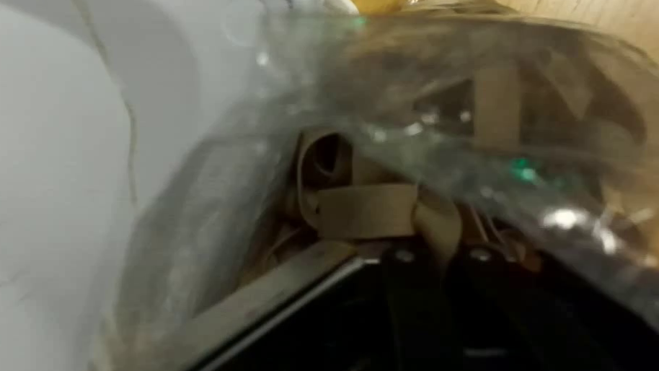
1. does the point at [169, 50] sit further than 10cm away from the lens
Yes.
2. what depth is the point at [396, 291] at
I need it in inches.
4.2
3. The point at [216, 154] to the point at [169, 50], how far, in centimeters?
3.2
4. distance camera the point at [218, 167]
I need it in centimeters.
15.5
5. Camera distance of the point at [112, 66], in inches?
6.1
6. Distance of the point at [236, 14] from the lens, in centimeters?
14.5
